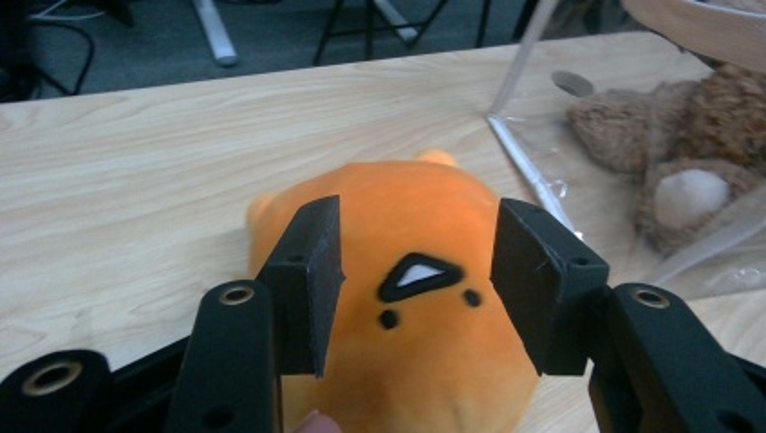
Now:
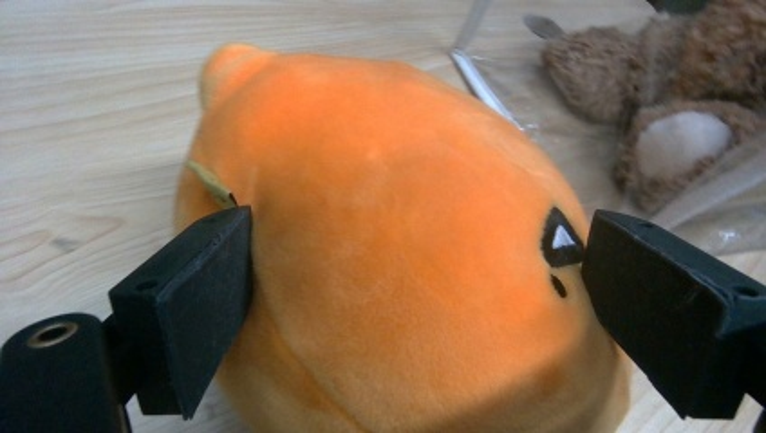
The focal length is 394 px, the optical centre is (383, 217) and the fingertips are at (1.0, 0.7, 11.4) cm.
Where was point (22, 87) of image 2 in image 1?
[170, 174]
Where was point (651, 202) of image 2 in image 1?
[666, 246]
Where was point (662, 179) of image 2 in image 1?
[672, 228]
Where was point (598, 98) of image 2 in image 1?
[618, 152]
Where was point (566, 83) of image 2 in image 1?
[589, 140]
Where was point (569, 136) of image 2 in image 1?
[594, 186]
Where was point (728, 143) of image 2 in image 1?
[726, 200]
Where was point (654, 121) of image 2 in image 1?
[666, 177]
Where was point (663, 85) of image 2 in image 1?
[675, 142]
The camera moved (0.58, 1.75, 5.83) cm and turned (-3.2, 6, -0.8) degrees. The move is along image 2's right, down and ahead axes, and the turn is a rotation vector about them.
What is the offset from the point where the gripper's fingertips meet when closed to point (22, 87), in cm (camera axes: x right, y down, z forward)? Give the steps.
Same point in image 1: (170, 174)
Lens distortion: small
Without the rotation = (170, 174) rotated by (3.2, -6, 0.8) degrees = (112, 144)
Shift in x = 112 − 22 = 90 px
Pixels from centre = 112 − 383 = -271 px
Depth = (focal length × move right − pixels from centre × move ahead) ÷ shift = (394 × 0.58 − (-271) × 5.83) ÷ 90 = (228.52 − (-1579.93)) ÷ 90 = 1808.45 ÷ 90 = 20.1 cm
Right of the camera ≈ -18.6 cm
Down from the camera ≈ -6.7 cm
Offset = (right, down, depth) − fingertips = (-18.6, -6.7, 20.1) − (1.0, 0.7, 11.4) = (-19.6, -7.4, 8.7) cm
Would closing now pinch that exact spot? no
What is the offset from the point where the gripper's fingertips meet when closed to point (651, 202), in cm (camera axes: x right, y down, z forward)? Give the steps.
Same point in image 1: (666, 246)
Lens distortion: small
Without the rotation = (666, 246) rotated by (3.2, -6, 0.8) degrees = (607, 226)
Shift in x = 607 − 651 = -44 px
Pixels from centre = 607 − 383 = 224 px
Depth = (focal length × move right − pixels from centre × move ahead) ÷ shift = (394 × 0.58 − 224 × 5.83) ÷ (-44) = (228.52 − 1305.92) ÷ (-44) = -1077.4 ÷ (-44) = 24.5 cm
Right of the camera ≈ 16.9 cm
Down from the camera ≈ -0.9 cm
Offset = (right, down, depth) − fingertips = (16.9, -0.9, 24.5) − (1.0, 0.7, 11.4) = (15.9, -1.6, 13.1) cm
Would closing now pinch that exact spot? no
